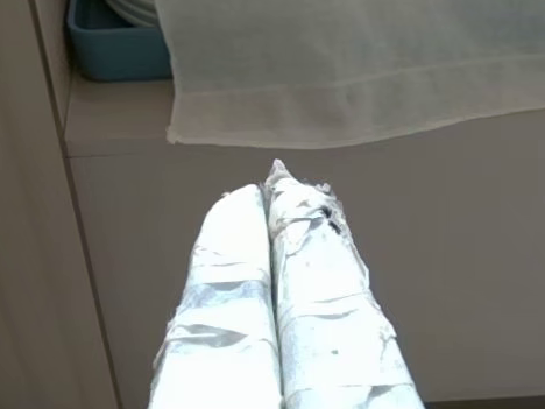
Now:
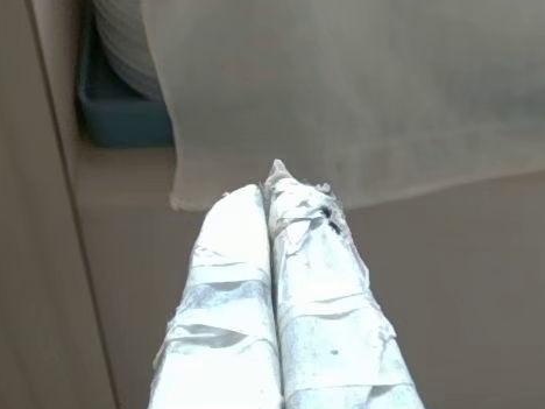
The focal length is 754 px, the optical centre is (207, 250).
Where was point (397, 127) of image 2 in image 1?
[415, 55]
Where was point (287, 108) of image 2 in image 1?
[294, 33]
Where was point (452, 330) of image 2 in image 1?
[469, 287]
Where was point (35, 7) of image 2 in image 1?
out of view
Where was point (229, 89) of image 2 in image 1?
[232, 12]
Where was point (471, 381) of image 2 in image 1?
[487, 344]
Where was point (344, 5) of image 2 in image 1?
out of view
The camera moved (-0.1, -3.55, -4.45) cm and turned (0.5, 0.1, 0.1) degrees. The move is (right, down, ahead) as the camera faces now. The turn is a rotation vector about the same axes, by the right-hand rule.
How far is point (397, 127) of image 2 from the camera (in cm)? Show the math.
Same point in image 1: (415, 55)
Lens distortion: small
Without the rotation = (415, 55) rotated by (-0.5, -0.1, -0.1) degrees = (413, 62)
Parallax in y = 62 - 127 = -65 px
Pixels from centre = 62 - 250 = -188 px
Depth = (focal length * move down - pixels from centre * move ahead) / parallax = (754 * (-3.55) - (-188) * (-4.45)) / (-65) = (-2676.7 - 836.6) / (-65) = -3513.3 / (-65) = 54.1 cm
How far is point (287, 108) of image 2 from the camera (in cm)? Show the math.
Same point in image 1: (294, 33)
Lens distortion: small
Without the rotation = (294, 33) rotated by (-0.5, -0.1, -0.1) degrees = (292, 40)
Parallax in y = 40 - 108 = -68 px
Pixels from centre = 40 - 250 = -210 px
Depth = (focal length * move down - pixels from centre * move ahead) / parallax = (754 * (-3.55) - (-210) * (-4.45)) / (-68) = (-2676.7 - 934.5) / (-68) = -3611.2 / (-68) = 53.1 cm
